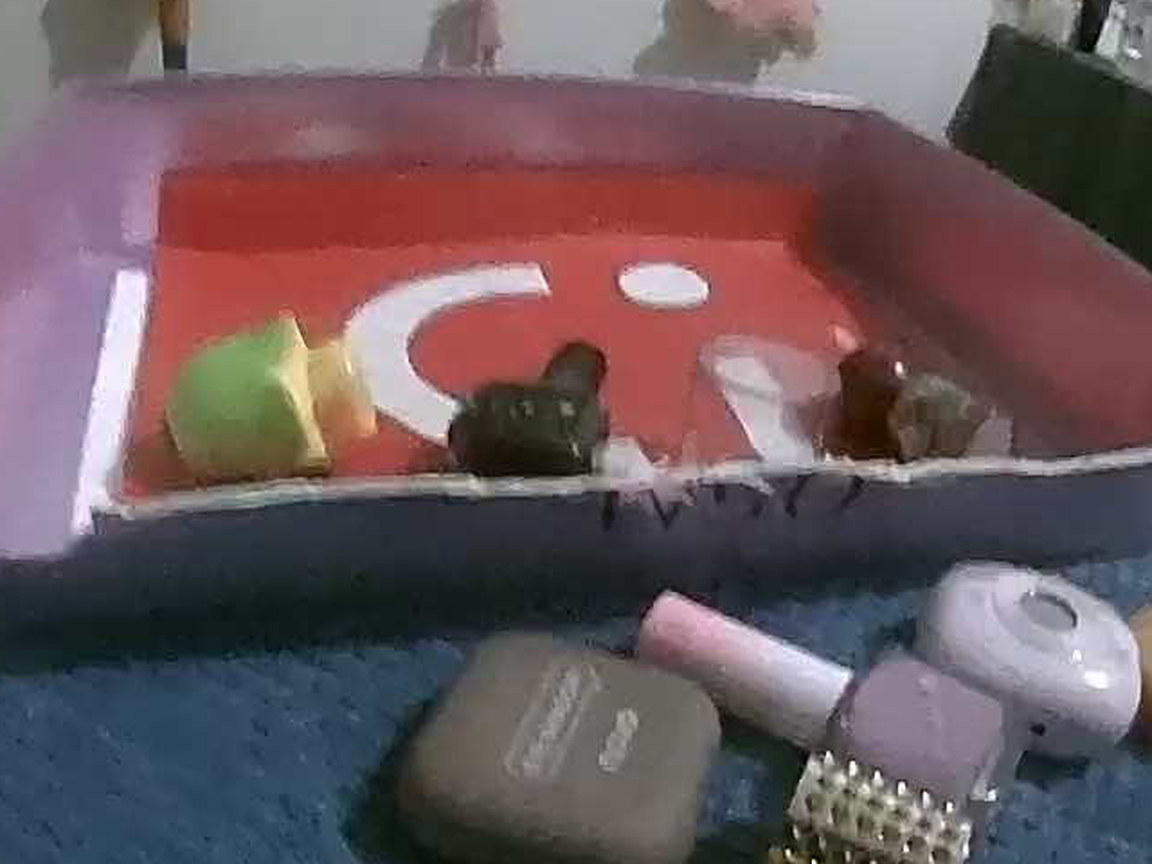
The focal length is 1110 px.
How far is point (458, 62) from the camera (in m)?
1.319
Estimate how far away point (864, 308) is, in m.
0.384
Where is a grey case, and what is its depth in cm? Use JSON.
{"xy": [560, 769], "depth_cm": 17.6}
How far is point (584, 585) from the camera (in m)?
0.236
